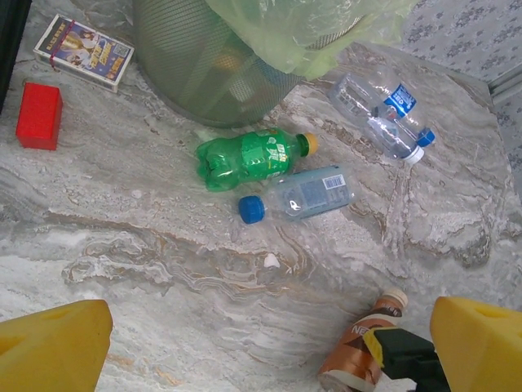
the red block height off gripper centerline, wrist view ... up: 13 millimeters
end effector to the green bottle @ (x=258, y=155) axial ... 287 millimeters
sideways move to the brown bottle @ (x=351, y=369) ... right: 89 millimeters
fingertip distance (the blue cap @ (x=250, y=206)) ... 277 millimeters
left or right from the jaws to the blue-capped bottle @ (x=298, y=196) ... right
Up/down (gripper camera) from the gripper axis to the brown bottle @ (x=351, y=369) ... down
gripper advance to level with the blue-capped bottle @ (x=298, y=196) ... 275 millimeters
